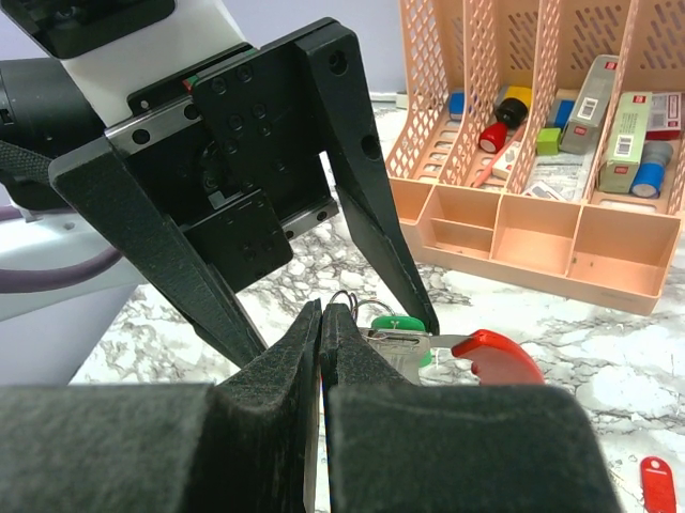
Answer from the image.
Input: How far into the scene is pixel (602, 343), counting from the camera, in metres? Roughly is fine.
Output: The depth is 0.43 m.
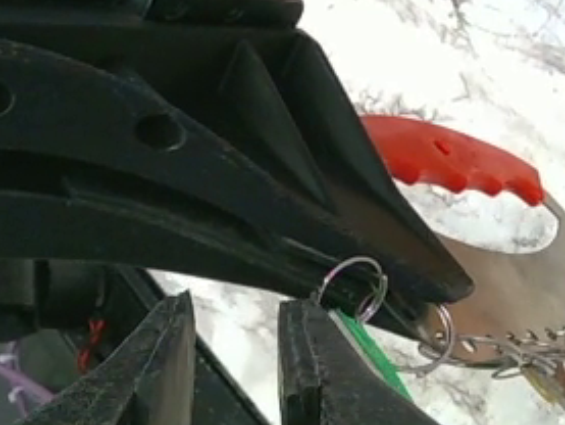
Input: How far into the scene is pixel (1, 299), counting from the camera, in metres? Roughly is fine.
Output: The depth is 0.52 m.
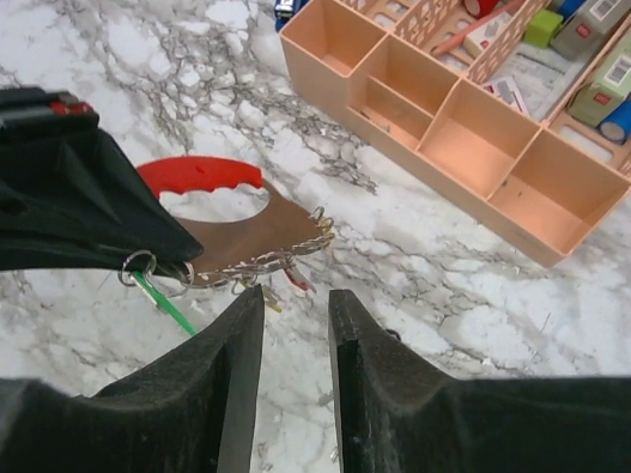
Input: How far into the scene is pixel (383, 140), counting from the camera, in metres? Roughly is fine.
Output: The depth is 0.47 m.
